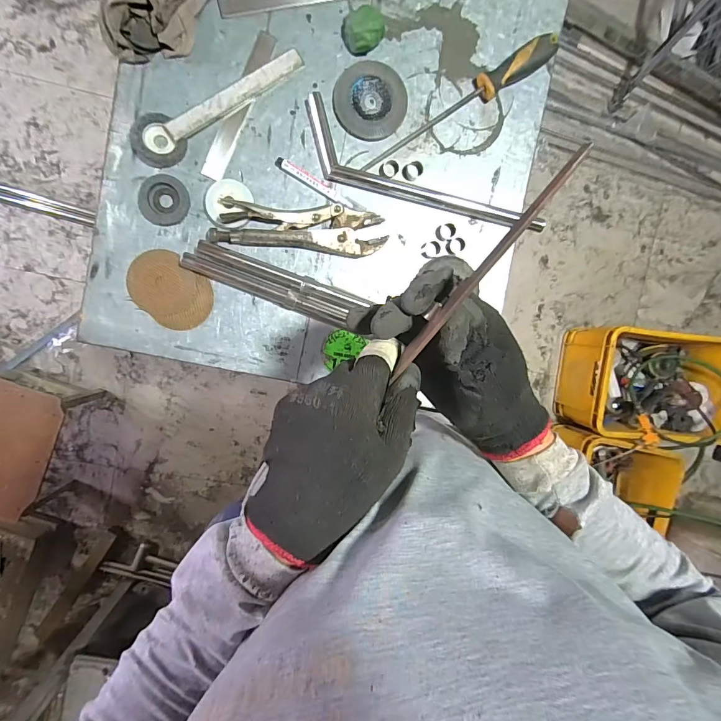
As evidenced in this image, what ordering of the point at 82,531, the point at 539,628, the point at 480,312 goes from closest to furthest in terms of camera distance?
the point at 539,628
the point at 480,312
the point at 82,531

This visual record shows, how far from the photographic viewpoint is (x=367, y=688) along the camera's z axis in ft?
0.561

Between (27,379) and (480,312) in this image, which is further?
(27,379)

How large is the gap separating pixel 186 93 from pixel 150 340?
320mm

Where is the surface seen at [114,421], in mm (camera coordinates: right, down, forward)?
(-873, 218, 1364)

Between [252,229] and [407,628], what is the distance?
45.6 cm

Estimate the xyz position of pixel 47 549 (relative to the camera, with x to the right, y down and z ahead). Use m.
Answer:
(-1.091, 0.660, 1.339)

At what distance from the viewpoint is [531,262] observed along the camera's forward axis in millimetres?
1478

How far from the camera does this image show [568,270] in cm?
150.2

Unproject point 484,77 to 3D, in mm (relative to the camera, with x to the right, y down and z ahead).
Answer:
(165, -377, 511)

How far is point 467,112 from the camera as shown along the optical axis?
0.526m

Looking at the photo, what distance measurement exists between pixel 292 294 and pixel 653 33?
1.953 m

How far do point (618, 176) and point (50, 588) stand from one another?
265.5 centimetres

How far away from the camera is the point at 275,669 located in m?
0.187

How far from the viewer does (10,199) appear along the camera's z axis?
1.273 metres

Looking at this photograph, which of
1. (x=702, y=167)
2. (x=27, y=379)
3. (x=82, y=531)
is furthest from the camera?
(x=702, y=167)

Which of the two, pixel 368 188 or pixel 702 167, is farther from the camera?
pixel 702 167

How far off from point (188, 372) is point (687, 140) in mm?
2136

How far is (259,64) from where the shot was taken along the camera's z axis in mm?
494

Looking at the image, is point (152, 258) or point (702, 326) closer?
point (152, 258)

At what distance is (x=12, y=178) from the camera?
4.170ft

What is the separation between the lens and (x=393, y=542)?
0.789ft

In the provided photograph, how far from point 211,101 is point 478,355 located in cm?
46.6
